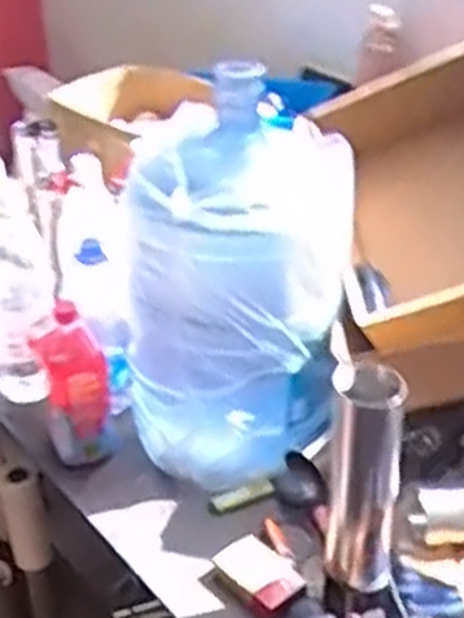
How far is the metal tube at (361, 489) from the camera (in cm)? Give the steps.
Edges: (371, 360), (359, 592)
Real size ~ 23.0 cm
Size in pixels = sqrt((371 - 359)**2 + (592 - 360)**2) = 232 px
Focal length ~ 1010 px
Depth = focal length * real size / size in pixels = 1010 * 23.0 / 232 = 100.1 cm
